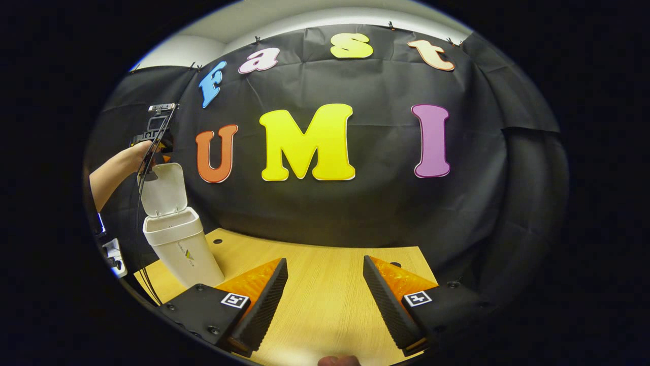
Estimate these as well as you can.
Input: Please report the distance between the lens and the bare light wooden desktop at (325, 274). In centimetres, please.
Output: 50.8cm
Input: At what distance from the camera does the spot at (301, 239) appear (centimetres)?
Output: 70.4cm
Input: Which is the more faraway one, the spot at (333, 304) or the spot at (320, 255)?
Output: the spot at (320, 255)
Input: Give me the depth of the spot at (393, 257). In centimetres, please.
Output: 57.1cm
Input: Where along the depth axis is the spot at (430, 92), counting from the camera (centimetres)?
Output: 43.3cm
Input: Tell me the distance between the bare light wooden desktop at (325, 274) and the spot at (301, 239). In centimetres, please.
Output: 24.1cm
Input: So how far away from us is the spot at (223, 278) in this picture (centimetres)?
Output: 40.5cm
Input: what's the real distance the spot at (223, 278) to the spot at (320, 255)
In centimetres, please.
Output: 41.2cm
